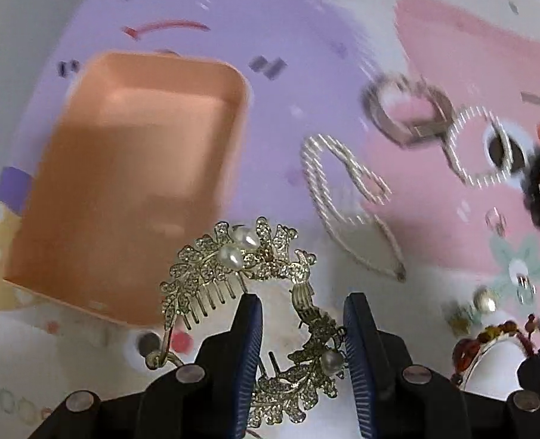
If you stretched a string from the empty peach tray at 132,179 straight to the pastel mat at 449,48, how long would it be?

31.2 cm

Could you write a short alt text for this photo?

Black gripper fingers near an ornate gold hair accessory above a pastel surface with jewelry and an orange tray.

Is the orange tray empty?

Yes, it looks empty.

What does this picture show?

A view from above of black gripper fingers at an ornate gold piece with pearls, with an empty peach-orange tray and other beaded accessories on a colorful pastel surface.

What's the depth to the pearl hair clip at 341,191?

25.7 cm

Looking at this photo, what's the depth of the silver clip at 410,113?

27.7 cm

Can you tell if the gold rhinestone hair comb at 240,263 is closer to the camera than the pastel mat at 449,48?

yep

